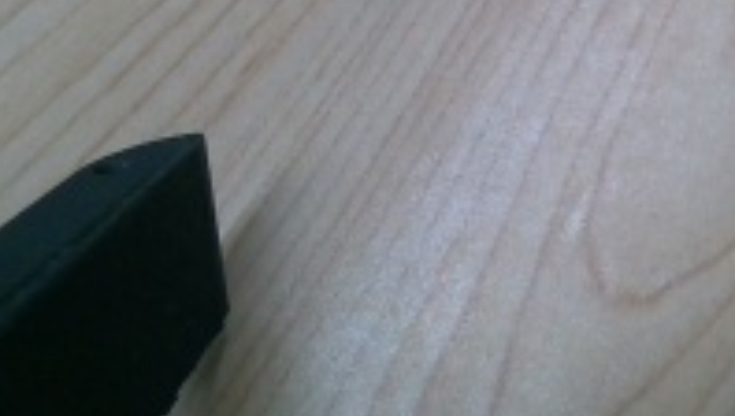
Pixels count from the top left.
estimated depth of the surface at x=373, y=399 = 10 centimeters
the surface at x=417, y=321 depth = 11 centimeters
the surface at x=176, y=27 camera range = 13 centimeters
